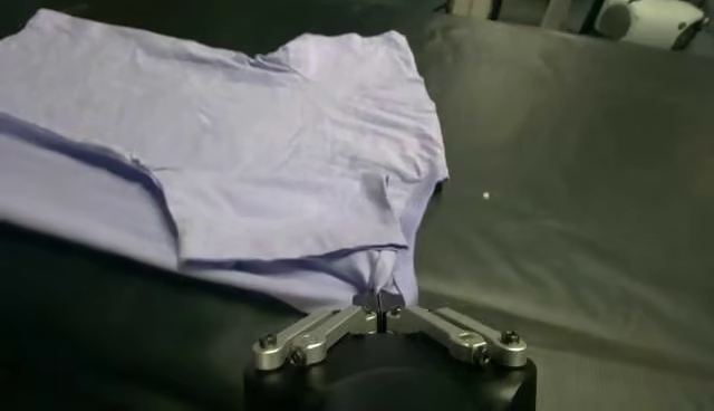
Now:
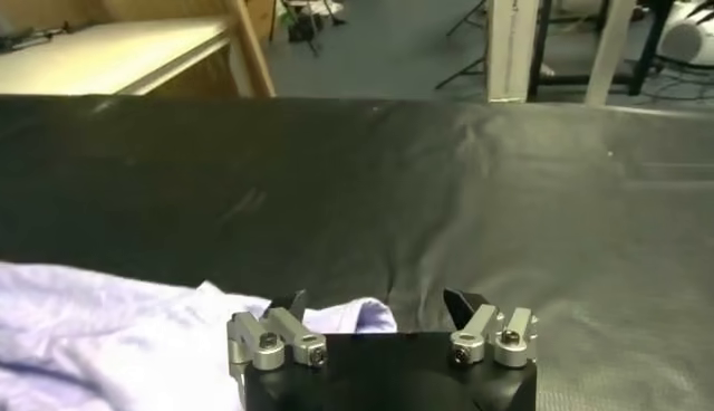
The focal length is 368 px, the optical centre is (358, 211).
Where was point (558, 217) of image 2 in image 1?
[500, 95]
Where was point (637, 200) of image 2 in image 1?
[556, 91]
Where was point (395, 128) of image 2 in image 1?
[375, 24]
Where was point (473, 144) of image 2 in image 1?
[440, 43]
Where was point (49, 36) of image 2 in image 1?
out of view
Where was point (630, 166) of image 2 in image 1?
[555, 70]
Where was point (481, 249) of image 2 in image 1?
[442, 110]
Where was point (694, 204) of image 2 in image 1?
[591, 97]
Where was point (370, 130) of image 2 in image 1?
[354, 22]
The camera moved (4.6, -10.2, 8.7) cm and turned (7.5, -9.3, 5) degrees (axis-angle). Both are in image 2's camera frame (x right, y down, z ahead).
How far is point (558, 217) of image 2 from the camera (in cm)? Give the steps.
Same point in image 1: (500, 95)
Lens distortion: small
Corrected for the turn = (500, 95) rotated by (-7.5, 9.3, -5) degrees = (558, 124)
Parallax in y = 124 - 217 = -93 px
Pixels from centre = 124 - 211 = -87 px
Depth = (focal length * move down - pixels from centre * move ahead) / parallax = (368 * (-10.2) - (-87) * 8.7) / (-93) = (-3753.6 - (-756.9)) / (-93) = -2996.7 / (-93) = 32.2 cm
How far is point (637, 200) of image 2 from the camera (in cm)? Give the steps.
Same point in image 1: (556, 91)
Lens distortion: small
Corrected for the turn = (556, 91) rotated by (-7.5, 9.3, -5) degrees = (621, 112)
Parallax in y = 112 - 200 = -88 px
Pixels from centre = 112 - 211 = -99 px
Depth = (focal length * move down - pixels from centre * move ahead) / parallax = (368 * (-10.2) - (-99) * 8.7) / (-88) = (-3753.6 - (-861.3)) / (-88) = -2892.3 / (-88) = 32.9 cm
